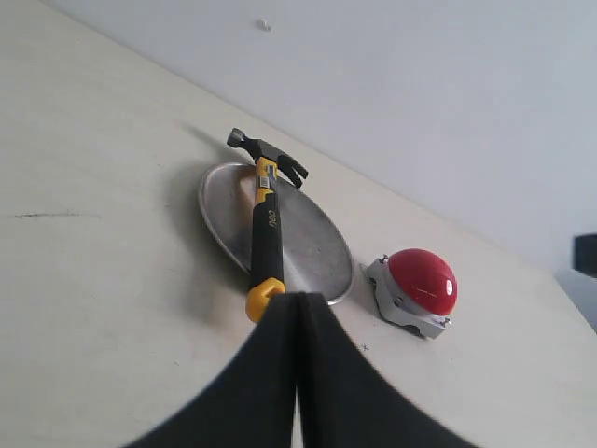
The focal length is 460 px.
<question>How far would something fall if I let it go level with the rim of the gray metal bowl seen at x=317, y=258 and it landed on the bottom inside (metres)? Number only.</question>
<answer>0.014</answer>
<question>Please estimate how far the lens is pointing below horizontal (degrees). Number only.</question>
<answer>29</answer>
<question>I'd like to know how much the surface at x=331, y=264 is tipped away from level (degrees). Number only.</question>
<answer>17</answer>
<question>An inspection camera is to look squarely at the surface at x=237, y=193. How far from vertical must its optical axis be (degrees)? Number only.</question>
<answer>8</answer>
